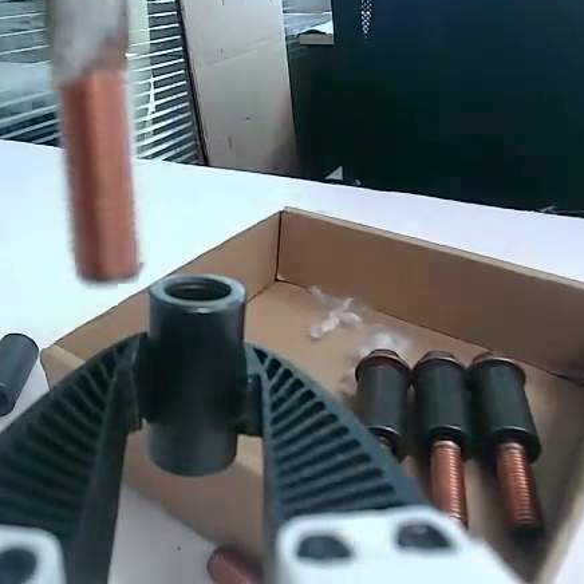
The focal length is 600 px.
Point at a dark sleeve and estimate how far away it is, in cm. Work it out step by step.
Location: (197, 323)
Edges: (194, 275), (194, 476)
Span in the image = 476 − 275 = 201 px
True span ≈ 4.3 cm
Depth = focal length × true span / span in the image = 600 × 4.3 / 201 = 12.8 cm
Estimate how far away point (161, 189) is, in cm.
49.5
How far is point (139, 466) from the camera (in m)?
0.194
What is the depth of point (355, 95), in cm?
73.4
